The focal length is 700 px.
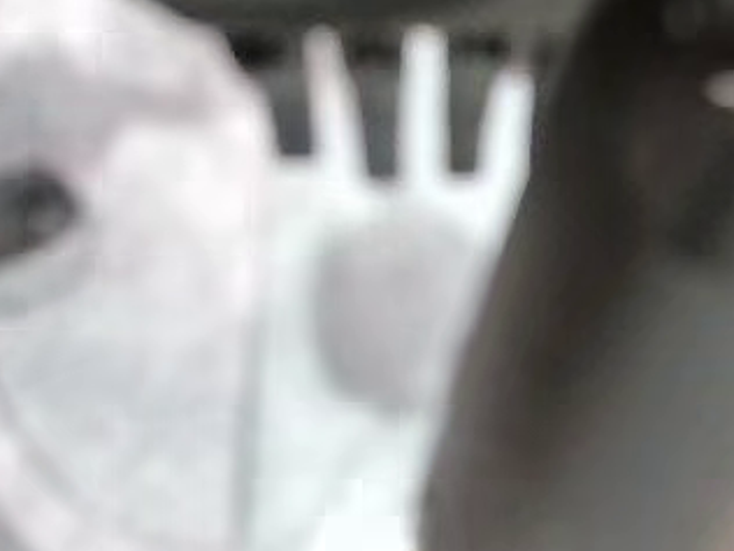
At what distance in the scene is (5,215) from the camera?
1.736ft

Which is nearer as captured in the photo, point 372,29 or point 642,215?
point 642,215

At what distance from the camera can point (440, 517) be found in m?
0.086

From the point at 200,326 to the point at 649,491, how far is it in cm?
54.4

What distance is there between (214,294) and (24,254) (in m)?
0.138

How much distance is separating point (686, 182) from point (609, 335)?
1.5cm

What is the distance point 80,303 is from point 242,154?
0.170 metres

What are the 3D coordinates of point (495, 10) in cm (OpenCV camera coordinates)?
(1.4, -2.8, 7.2)

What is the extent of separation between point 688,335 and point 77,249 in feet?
1.815

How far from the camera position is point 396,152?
0.186 metres

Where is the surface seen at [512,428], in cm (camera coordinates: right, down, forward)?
(1.5, 1.6, 7.2)

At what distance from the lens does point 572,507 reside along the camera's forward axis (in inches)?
2.77

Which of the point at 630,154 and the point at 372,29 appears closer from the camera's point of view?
the point at 630,154

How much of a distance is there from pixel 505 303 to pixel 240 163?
1.786 ft

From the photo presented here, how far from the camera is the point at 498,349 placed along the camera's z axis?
0.238 feet

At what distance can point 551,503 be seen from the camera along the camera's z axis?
71 mm

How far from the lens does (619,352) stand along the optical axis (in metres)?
0.060

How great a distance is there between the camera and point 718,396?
0.191 ft

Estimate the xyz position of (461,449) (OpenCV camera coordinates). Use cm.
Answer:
(1.1, 2.0, 8.1)

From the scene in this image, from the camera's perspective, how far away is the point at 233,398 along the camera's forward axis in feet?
1.961
